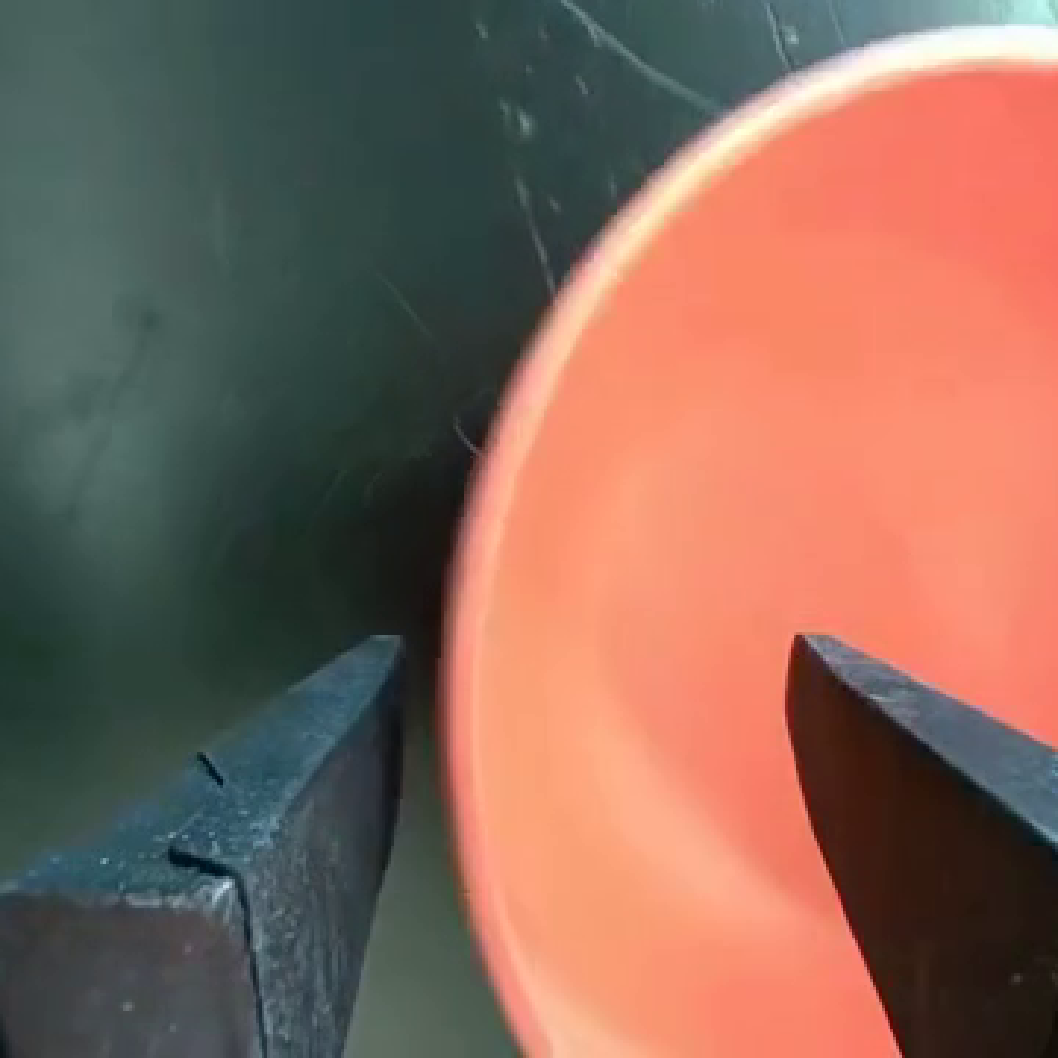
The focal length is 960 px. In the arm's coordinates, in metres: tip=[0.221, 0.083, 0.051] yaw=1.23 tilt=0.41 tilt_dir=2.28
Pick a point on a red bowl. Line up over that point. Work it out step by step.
Red bowl: pixel (983, 401)
Going straight down, the gripper lands at: (547, 644)
Gap right in the picture ~ 0.074 m
Gap up in the picture ~ 0.039 m
Picture right, in the arm's axes = (cos(yaw), sin(yaw)) = (cos(1.23), sin(1.23)) = (0.334, 0.942)
Picture up, in the arm's axes = (-sin(yaw), cos(yaw)) = (-0.942, 0.334)
Move = gap right * picture right + gap up * picture up = 0.074 * (0.334, 0.942) + 0.039 * (-0.942, 0.334) = (-0.012, 0.083) m
Target = tip + move = (0.221, 0.083) + (-0.012, 0.083) = (0.209, 0.166) m
Length of the move = sqrt((-0.012)**2 + 0.083**2) = 0.084 m
Lined up before moving (within 0.02 m)? 0.084 >= 0.02, so no
